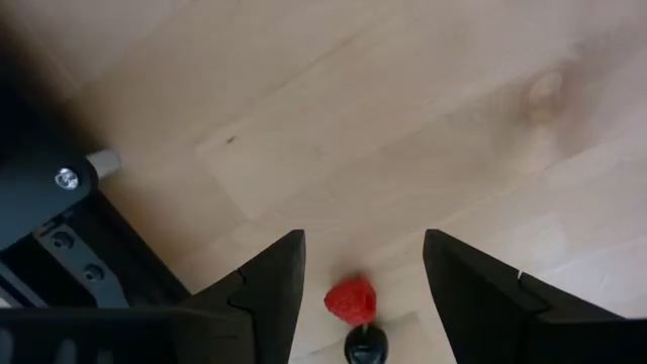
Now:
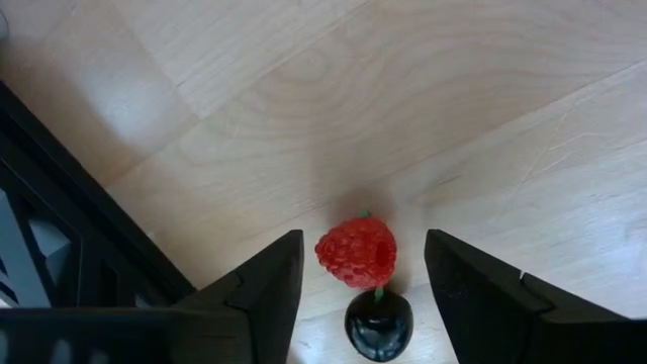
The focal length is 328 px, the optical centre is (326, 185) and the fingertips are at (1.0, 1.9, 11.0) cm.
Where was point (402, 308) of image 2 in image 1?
[381, 337]
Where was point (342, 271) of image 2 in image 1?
[342, 314]
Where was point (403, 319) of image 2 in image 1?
[382, 344]
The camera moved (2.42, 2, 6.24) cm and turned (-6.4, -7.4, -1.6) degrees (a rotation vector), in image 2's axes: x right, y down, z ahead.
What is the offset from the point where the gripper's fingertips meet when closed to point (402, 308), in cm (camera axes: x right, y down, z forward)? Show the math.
Match in image 1: (381, 337)
Lens distortion: small
With the camera's turn undone = (381, 337) rotated by (6.4, 7.4, 1.6) degrees = (419, 300)
Disparity in x = 419 − 402 = 17 px
Pixels from centre = 419 − 326 = 93 px
Depth = (focal length × move right − pixels from centre × move ahead) / disparity = (328 × 2.42 − 93 × 6.24) / 17 = (793.76 − 580.32) / 17 = 213.44 / 17 = 12.6 cm
Right of the camera = (x − centre x) × depth / focal length = (402 − 326) × 12.6 / 328 = 2.9 cm
Down from the camera = (y − centre y) × depth / focal length = (308 − 185) × 12.6 / 328 = 4.7 cm
Offset = (right, down, depth) − fingertips = (2.9, 4.7, 12.6) − (1.0, 1.9, 11.0) = (1.9, 2.8, 1.6) cm
Is that point where the fingertips would close? no
